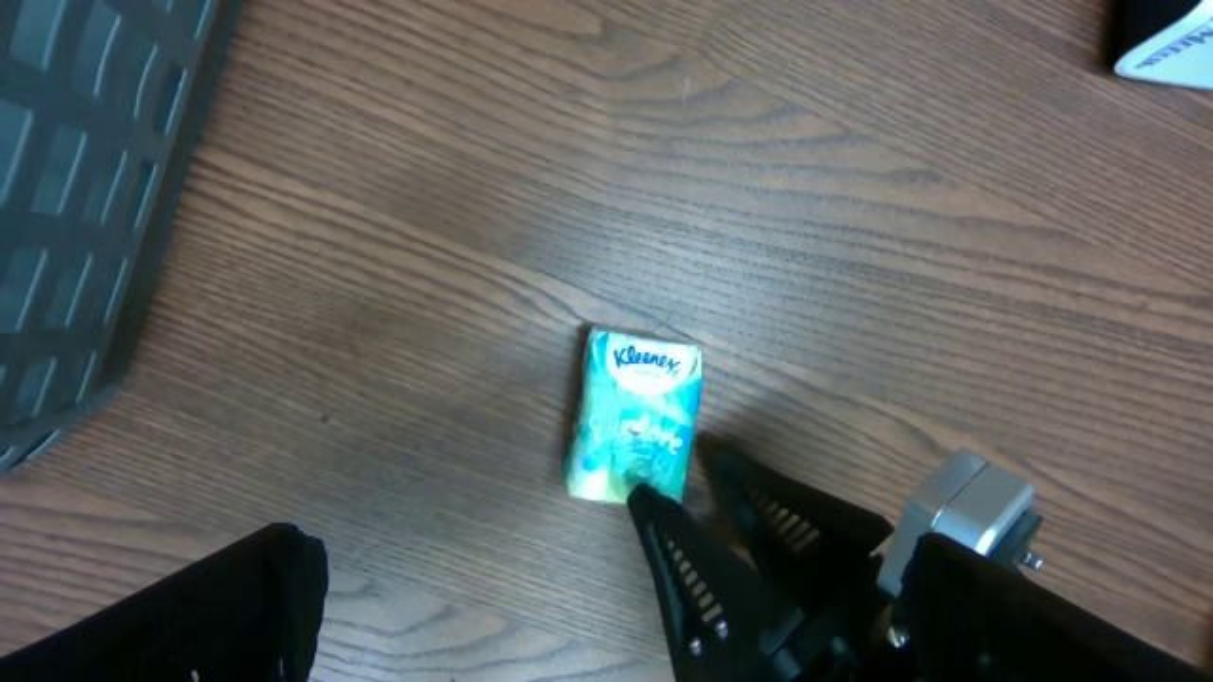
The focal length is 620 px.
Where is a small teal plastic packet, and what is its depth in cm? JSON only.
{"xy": [633, 436], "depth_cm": 26.9}
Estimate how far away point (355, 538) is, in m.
0.28
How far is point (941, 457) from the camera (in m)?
0.32
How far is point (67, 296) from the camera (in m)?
0.20
